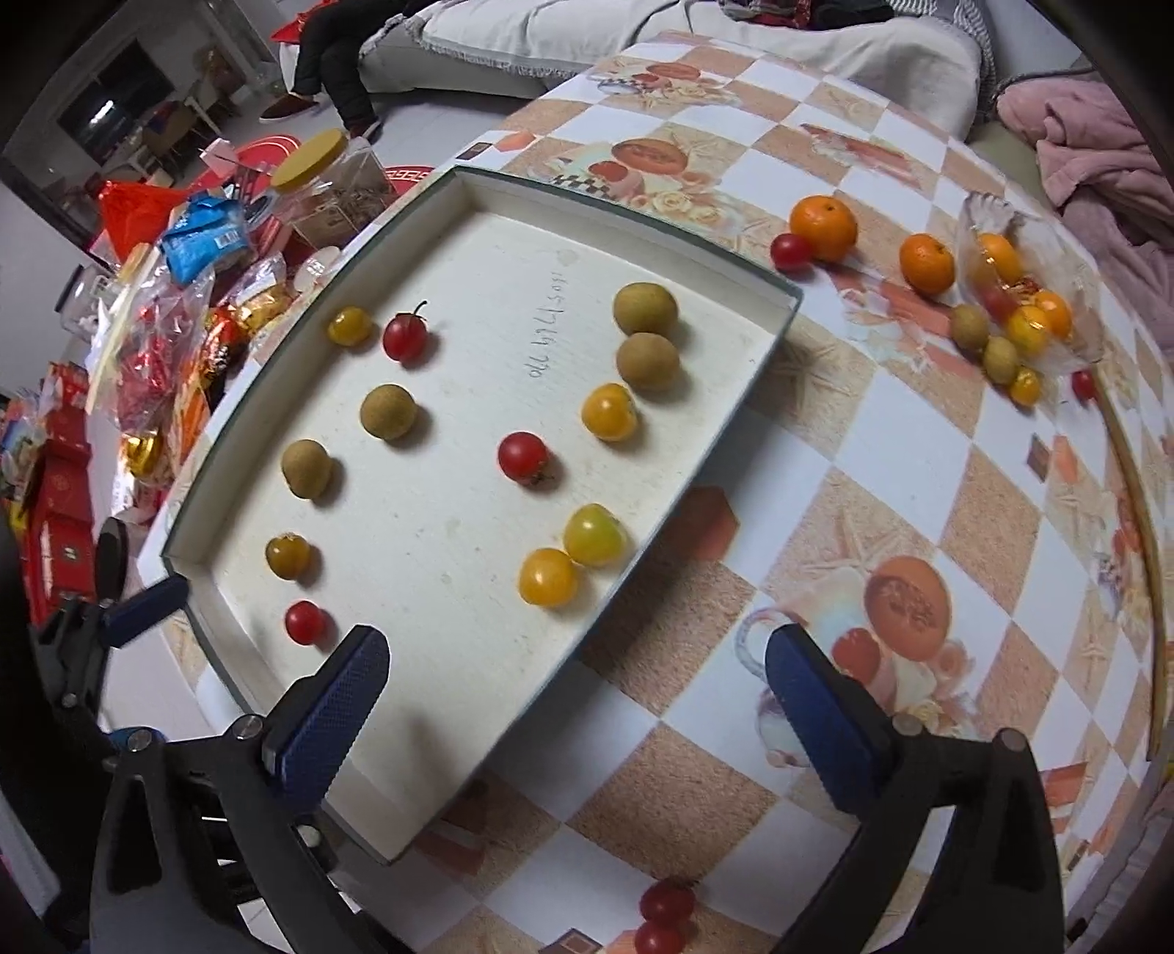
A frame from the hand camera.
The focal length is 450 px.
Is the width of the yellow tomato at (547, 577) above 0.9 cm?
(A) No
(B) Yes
B
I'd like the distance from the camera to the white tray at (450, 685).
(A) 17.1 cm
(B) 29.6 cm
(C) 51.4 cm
A
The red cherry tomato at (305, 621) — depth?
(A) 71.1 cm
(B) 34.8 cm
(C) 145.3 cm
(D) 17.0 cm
D
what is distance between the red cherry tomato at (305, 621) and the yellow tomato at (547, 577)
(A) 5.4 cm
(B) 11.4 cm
B
